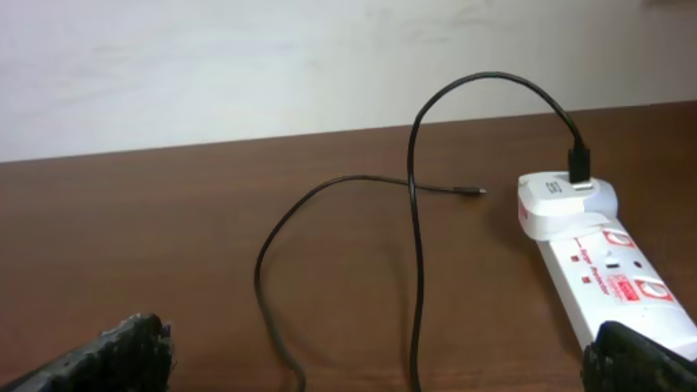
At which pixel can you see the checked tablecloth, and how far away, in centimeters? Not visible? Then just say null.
null
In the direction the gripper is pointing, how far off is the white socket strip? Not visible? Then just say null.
Around 16.4cm to go.
